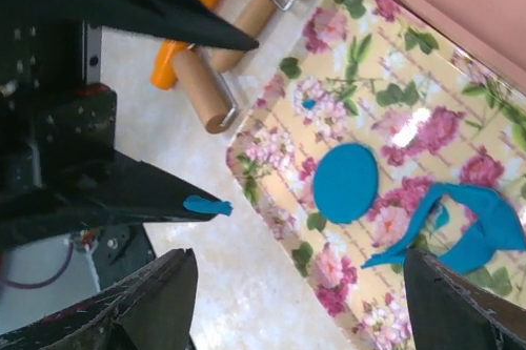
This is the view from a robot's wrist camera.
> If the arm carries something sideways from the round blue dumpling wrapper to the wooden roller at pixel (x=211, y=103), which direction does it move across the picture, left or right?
Left.
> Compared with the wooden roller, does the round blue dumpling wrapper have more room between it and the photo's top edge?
Yes.
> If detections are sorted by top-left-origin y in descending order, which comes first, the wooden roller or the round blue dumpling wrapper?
The round blue dumpling wrapper.
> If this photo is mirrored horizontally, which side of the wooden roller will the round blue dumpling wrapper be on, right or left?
Left.
